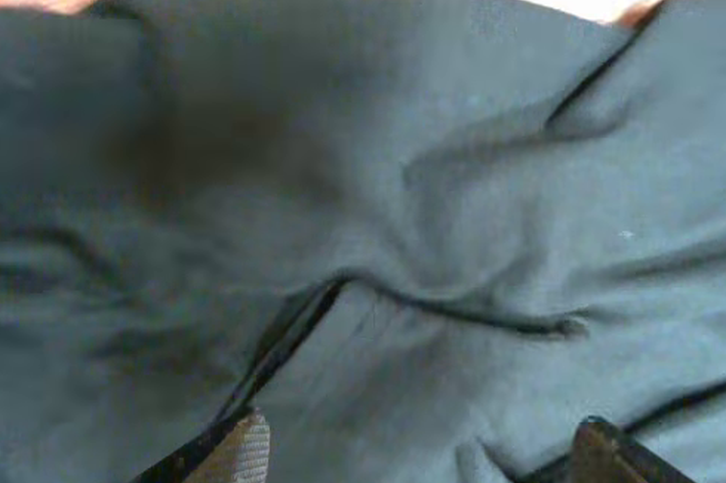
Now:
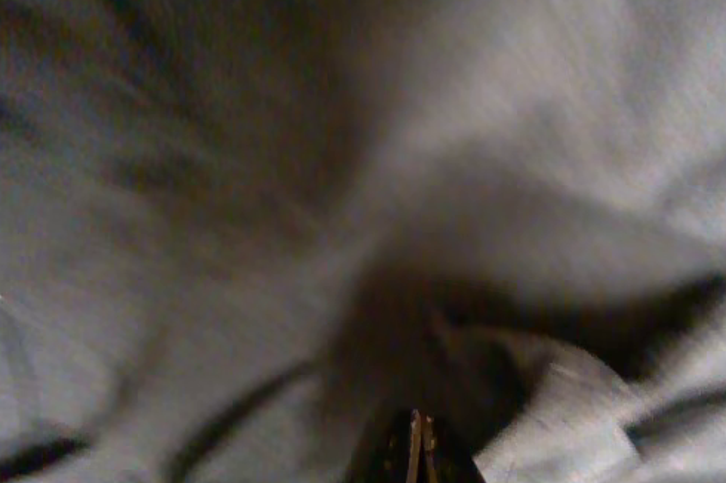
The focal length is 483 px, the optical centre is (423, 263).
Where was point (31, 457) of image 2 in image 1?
out of view
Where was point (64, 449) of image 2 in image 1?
out of view
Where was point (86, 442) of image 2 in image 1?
out of view
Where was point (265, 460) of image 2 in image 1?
out of view
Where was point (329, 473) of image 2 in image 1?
out of view
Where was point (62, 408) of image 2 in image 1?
out of view
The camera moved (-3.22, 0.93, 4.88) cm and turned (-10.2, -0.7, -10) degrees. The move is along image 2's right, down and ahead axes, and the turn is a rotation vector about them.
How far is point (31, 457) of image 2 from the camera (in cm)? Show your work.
Same point in image 1: out of view, so can't triangulate
Depth ≈ 14.6 cm
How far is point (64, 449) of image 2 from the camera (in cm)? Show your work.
Same point in image 1: out of view, so can't triangulate
Depth ≈ 14.7 cm
